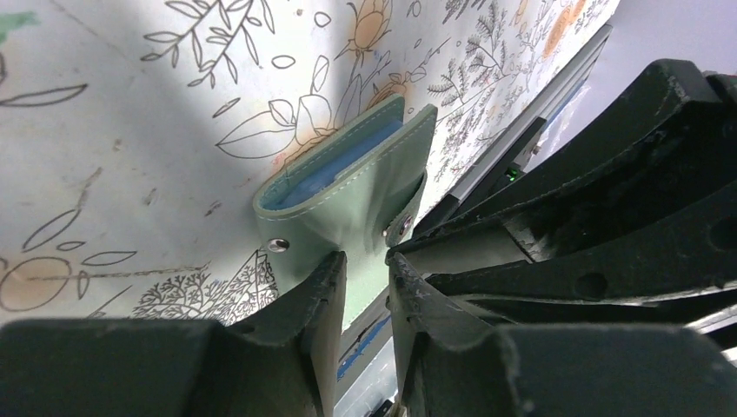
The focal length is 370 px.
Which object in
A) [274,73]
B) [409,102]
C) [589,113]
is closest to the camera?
[274,73]

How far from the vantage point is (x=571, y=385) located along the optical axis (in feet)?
0.10

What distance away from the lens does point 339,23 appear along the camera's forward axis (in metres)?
0.10

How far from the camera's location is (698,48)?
0.45 metres

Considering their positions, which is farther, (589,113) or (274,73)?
(589,113)

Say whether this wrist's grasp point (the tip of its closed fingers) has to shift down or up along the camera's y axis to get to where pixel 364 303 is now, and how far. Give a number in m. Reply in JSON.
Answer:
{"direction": "down", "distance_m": 0.029}

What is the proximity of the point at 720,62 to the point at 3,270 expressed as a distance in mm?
641

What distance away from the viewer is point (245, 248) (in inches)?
4.73

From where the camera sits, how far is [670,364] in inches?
1.24

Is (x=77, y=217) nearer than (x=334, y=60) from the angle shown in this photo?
Yes

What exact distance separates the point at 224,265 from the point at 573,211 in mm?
122

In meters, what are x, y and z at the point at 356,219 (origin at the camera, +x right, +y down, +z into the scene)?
(-0.005, 0.003, 0.138)

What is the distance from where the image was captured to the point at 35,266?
71 mm

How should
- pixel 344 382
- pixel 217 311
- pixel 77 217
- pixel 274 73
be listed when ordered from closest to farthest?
1. pixel 77 217
2. pixel 274 73
3. pixel 217 311
4. pixel 344 382

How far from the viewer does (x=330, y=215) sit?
0.408 ft

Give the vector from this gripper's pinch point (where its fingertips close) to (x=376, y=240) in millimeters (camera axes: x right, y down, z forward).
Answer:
(5, -7, 13)

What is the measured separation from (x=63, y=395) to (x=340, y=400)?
0.34 m

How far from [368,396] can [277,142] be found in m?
0.41

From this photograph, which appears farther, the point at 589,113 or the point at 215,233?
the point at 589,113

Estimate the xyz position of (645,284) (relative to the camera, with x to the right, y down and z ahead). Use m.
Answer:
(0.071, 0.019, 0.095)

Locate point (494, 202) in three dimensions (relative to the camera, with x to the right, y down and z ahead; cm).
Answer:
(4.8, -0.4, 14.4)

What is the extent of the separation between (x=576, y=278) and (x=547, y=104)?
0.34 m

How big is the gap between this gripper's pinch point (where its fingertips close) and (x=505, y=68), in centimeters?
16.2

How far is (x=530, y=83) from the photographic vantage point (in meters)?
0.30

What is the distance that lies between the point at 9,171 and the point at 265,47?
5.4 centimetres

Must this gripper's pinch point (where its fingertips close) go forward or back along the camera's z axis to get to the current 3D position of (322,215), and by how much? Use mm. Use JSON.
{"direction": "back", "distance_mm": 29}

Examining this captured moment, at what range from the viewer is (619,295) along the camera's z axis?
0.327ft
